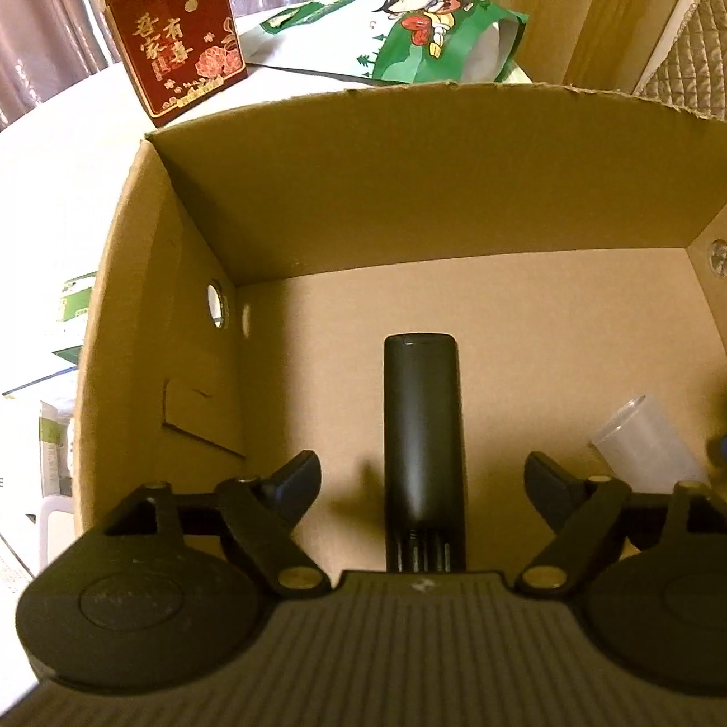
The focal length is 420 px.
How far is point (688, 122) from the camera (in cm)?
15.2
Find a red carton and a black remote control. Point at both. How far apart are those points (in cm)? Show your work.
Red carton: at (175, 50), depth ≈ 23.5 cm
Black remote control: at (421, 426), depth ≈ 20.7 cm
Difference in the image plane ≈ 36.4 cm
Depth difference = 23.5 - 20.7 = 2.8 cm
Distance = √(difference in the image plane² + depth difference²) = √(36.4² + 2.8²) = 36.5 cm
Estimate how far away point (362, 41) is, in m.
0.28
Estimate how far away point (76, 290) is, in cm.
20.2
